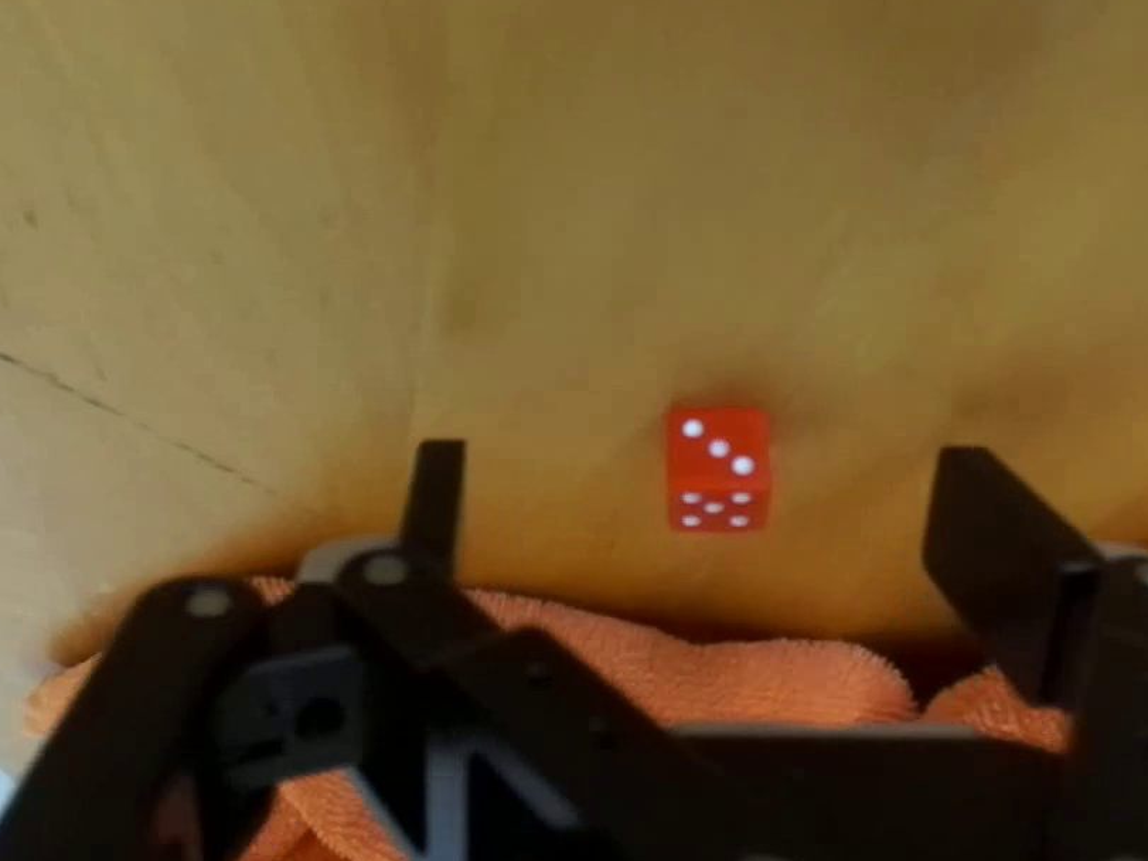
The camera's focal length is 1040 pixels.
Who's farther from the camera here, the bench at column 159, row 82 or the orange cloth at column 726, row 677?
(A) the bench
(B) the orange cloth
B

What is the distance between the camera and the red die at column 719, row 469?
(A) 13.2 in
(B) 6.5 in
B

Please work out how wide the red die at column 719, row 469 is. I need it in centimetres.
1.7 cm

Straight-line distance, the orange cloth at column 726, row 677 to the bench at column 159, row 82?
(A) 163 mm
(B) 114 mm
A

